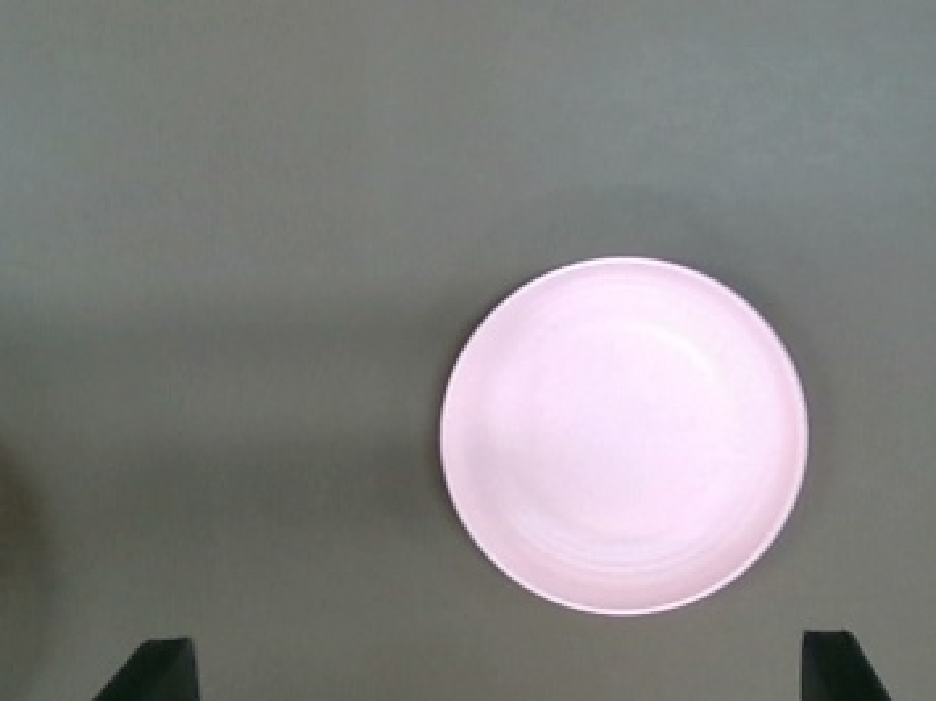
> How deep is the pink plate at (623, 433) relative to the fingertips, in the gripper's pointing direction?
39.7 cm.
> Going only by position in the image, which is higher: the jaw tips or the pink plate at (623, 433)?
The pink plate at (623, 433).
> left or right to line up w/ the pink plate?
Right.
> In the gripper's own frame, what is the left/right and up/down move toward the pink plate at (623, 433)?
4.5 cm right and 7.1 cm down.
